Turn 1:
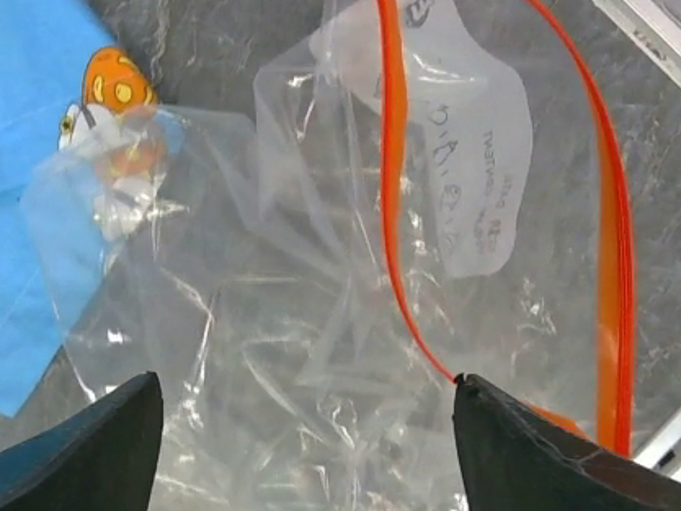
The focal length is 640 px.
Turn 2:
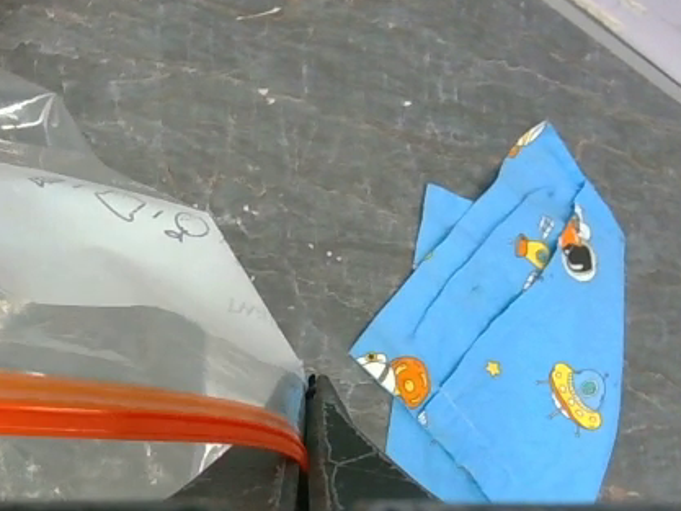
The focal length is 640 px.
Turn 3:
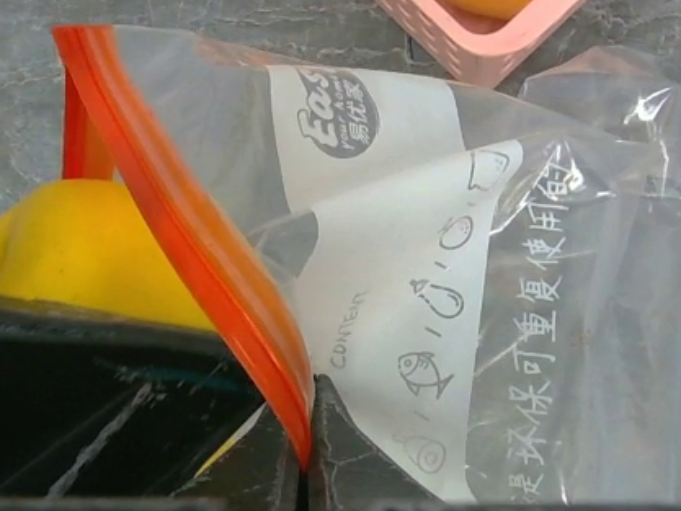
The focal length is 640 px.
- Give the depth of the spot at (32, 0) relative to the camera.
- The camera depth at the spot at (32, 0) is 36.7 centimeters.
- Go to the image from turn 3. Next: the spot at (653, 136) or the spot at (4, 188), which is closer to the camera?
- For the spot at (653, 136) versus the spot at (4, 188), closer to the camera is the spot at (653, 136).
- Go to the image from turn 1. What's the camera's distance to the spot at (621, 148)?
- The distance from the camera to the spot at (621, 148) comes out to 29.2 centimeters.
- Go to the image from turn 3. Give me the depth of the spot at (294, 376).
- In camera coordinates, the spot at (294, 376) has a depth of 11.2 centimeters.
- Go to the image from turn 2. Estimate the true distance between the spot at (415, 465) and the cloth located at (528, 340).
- The spot at (415, 465) and the cloth located at (528, 340) are 12.6 centimeters apart.
